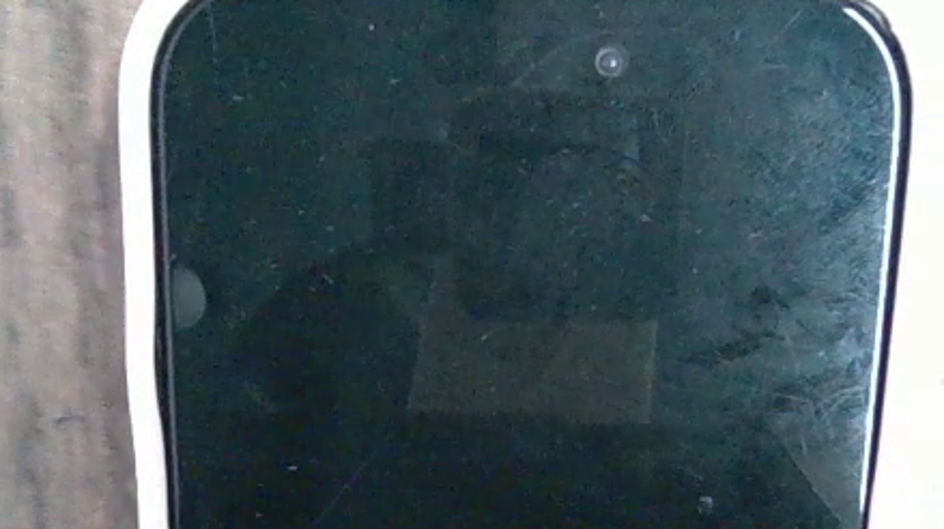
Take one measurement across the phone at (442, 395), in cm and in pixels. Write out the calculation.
True size ≈ 7.2 cm
Endpoints: (131, 392), (881, 400)
Size in the image = √((881 - 131)² + (400 - 392)²) = 750 px
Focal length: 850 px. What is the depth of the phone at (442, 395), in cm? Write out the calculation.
Distance = focal length · true size / size in the image = 850 · 7.2 / 750 = 8.2 cm
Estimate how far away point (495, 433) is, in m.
0.081
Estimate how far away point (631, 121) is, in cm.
7.6
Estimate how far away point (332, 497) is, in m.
0.082
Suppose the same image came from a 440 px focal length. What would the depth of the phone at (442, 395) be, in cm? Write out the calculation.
Distance = focal length · true size / size in the image = 440 · 7.2 / 750 = 4.2 cm
